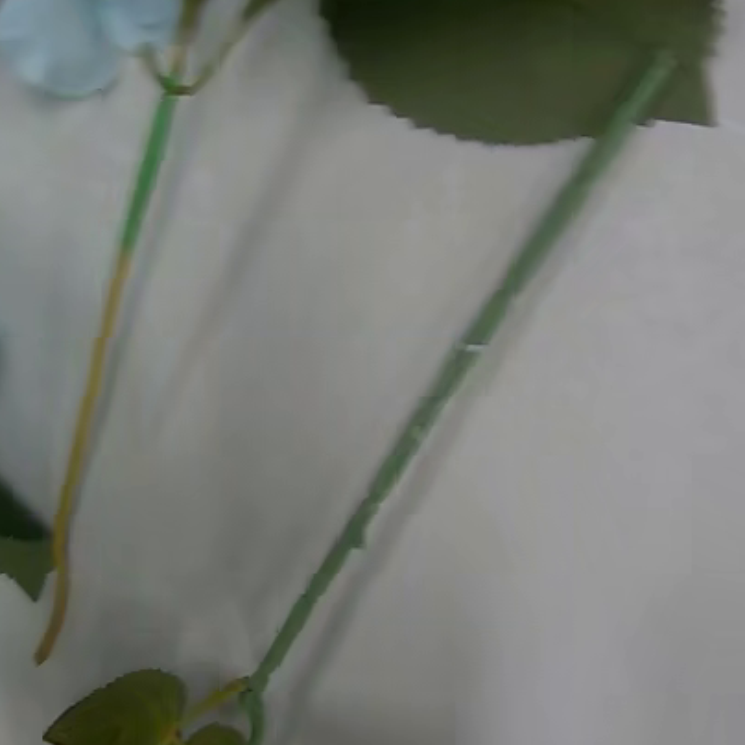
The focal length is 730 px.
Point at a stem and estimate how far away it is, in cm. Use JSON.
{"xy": [653, 80], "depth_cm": 16.4}
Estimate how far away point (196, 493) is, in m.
0.230
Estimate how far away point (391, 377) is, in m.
0.201
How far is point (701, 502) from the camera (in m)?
0.183
